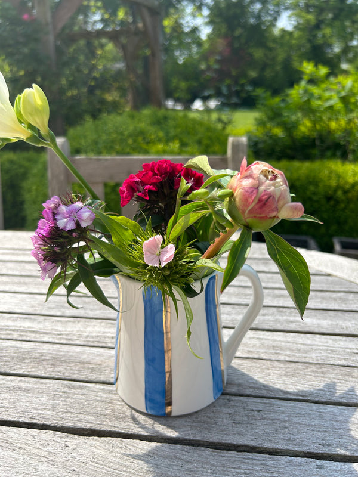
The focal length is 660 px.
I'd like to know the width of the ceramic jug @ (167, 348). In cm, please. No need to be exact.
13 cm

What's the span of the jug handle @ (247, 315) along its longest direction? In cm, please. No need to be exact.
8 cm

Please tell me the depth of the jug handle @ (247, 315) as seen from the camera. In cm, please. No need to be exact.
57 cm

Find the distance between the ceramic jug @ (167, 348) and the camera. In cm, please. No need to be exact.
53 cm

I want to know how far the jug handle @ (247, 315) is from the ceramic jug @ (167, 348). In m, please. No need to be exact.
0.08 m

